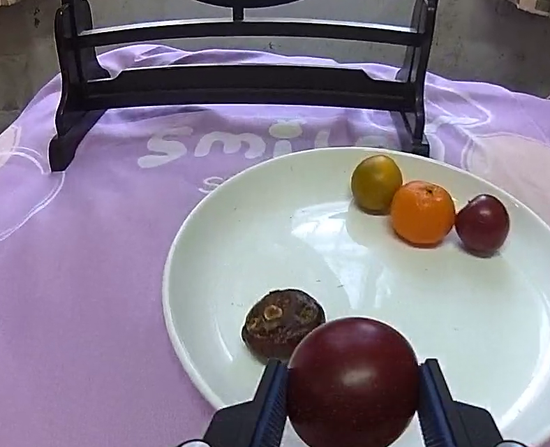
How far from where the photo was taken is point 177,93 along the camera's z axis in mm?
410

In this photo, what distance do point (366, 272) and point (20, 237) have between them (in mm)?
260

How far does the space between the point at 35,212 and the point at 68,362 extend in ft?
0.51

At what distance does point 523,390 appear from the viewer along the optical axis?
0.627ft

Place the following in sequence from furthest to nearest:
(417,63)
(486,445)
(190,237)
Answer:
1. (417,63)
2. (190,237)
3. (486,445)

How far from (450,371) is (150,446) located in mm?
162

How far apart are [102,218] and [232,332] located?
0.15 meters

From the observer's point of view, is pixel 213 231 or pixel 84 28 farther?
pixel 84 28

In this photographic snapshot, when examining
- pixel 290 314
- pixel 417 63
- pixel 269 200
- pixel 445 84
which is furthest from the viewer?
pixel 445 84

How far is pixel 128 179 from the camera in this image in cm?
34.7

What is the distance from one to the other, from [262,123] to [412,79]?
0.488 ft

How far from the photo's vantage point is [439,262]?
10.72 inches

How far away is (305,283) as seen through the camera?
25.9cm

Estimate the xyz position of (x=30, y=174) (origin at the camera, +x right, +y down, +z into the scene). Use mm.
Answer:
(-237, -52, 365)

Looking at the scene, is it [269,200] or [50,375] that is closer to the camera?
[50,375]

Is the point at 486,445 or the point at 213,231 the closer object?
the point at 486,445

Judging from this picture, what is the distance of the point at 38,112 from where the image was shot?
0.45 m

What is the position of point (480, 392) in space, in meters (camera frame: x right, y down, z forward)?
(0.107, 0.089, 0.196)

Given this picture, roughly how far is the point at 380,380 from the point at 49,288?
9.34 inches

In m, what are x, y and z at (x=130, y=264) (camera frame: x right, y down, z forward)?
(-0.097, 0.025, 0.274)

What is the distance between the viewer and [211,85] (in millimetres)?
406

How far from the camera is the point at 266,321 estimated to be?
0.21m

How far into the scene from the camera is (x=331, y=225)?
296 millimetres
